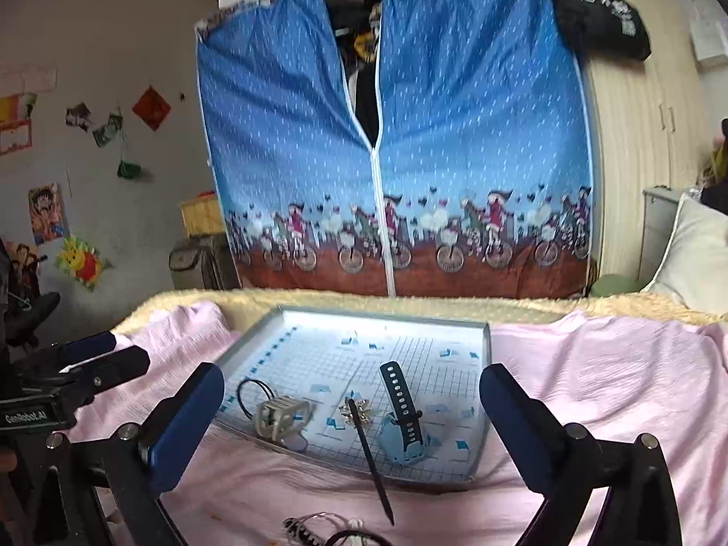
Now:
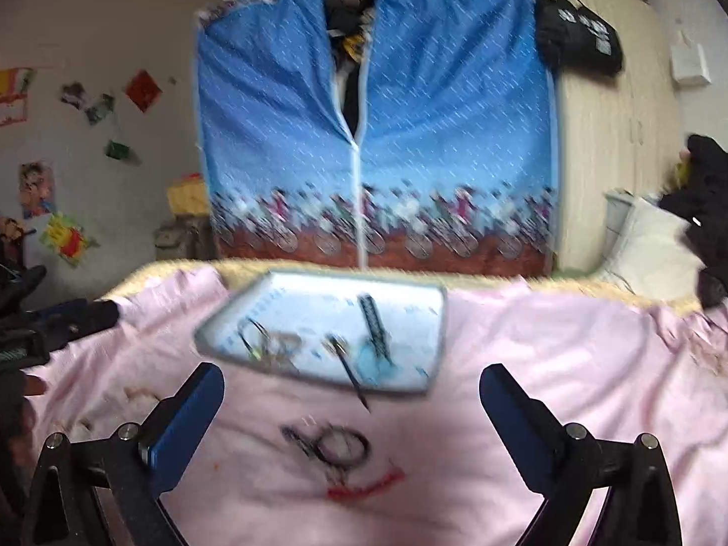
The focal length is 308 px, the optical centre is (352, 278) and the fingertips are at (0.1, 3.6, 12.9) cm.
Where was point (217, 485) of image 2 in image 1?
out of view
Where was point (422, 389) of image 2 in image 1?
[464, 478]
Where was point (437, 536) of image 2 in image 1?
out of view
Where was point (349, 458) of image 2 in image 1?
out of view
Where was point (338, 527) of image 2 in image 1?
out of view
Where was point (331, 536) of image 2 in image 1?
out of view
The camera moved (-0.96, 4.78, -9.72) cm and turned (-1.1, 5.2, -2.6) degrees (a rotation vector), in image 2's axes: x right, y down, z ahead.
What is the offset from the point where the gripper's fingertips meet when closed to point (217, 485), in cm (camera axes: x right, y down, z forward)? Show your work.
Match in image 1: out of view, so can't triangulate
Depth by eye ≈ 20.1 cm
Right of the camera ≈ -11.6 cm
Down from the camera ≈ 17.8 cm
Offset = (right, down, depth) − fingertips = (-11.6, 17.8, 20.1) − (0.1, 3.6, 12.9) = (-11.7, 14.2, 7.2) cm
Between the fingers? no
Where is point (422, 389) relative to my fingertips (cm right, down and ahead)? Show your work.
Match in image 1: (464, 478)
Lens distortion: too large to triangulate
Depth by eye ≈ 31.0 cm
Right of the camera ≈ 7.6 cm
Down from the camera ≈ 12.0 cm
Offset = (right, down, depth) − fingertips = (7.6, 12.0, 31.0) − (0.1, 3.6, 12.9) = (7.5, 8.4, 18.1) cm
Between the fingers? no
